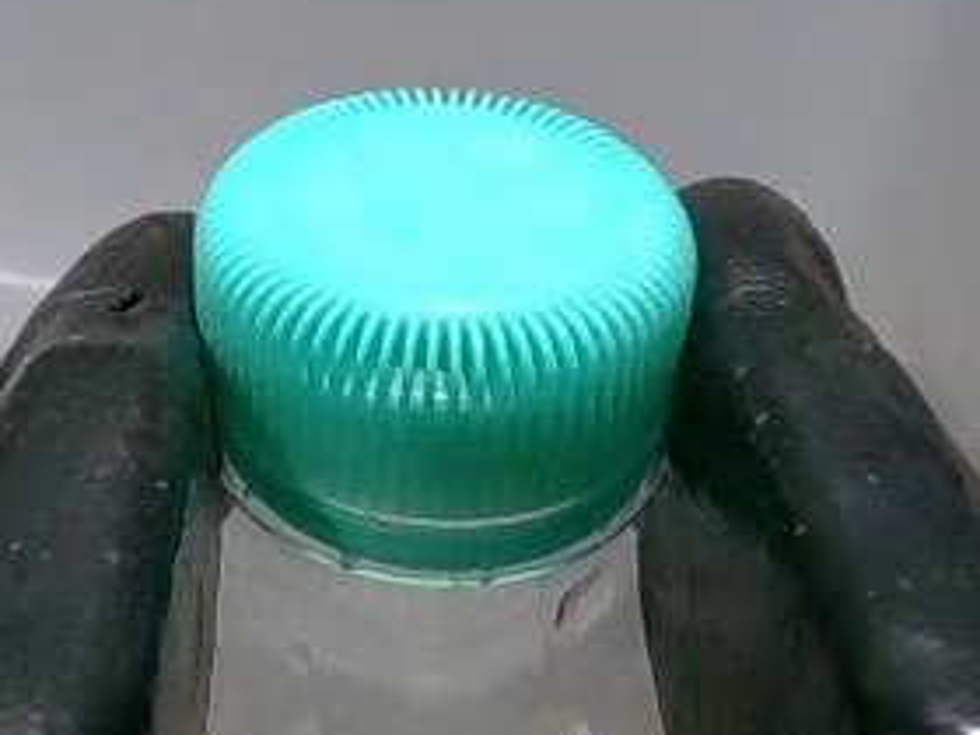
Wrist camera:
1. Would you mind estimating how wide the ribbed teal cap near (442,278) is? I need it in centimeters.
Approximately 2.7 centimeters.
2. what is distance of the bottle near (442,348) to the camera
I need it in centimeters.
Approximately 7.3 centimeters.
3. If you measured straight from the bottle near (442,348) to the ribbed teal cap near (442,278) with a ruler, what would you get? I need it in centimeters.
Approximately 0.5 centimeters.
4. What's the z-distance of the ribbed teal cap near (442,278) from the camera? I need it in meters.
Approximately 0.077 meters.
